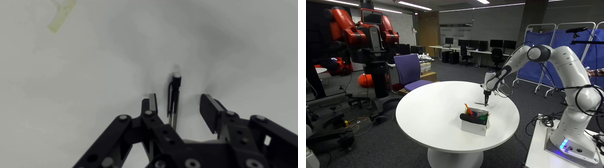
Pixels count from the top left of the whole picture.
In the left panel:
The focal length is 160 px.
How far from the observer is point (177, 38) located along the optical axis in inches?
5.89

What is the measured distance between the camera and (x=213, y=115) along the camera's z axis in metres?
0.137

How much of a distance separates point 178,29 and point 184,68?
0.037 metres

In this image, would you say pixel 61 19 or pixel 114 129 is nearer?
pixel 114 129

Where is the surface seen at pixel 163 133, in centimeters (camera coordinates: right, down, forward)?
(0.8, 2.9, 9.3)

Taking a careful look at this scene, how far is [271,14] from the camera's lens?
0.462 feet

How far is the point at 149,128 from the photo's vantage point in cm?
10.4

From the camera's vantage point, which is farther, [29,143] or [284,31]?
[29,143]

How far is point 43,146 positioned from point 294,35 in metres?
0.288

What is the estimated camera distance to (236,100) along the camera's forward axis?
6.65 inches

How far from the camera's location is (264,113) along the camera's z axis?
173mm

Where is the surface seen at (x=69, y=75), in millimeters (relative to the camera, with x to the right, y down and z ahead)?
(-81, -9, 164)

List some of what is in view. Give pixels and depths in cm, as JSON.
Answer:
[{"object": "slim pen", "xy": [174, 101], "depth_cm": 16.9}, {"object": "yellowish strip", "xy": [61, 17], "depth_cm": 14.6}]

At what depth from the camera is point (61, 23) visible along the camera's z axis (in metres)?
0.148

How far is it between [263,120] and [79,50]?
0.535ft

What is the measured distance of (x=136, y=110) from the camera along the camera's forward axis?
6.91 inches

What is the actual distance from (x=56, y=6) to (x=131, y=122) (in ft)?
0.399

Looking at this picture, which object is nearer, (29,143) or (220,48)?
(220,48)
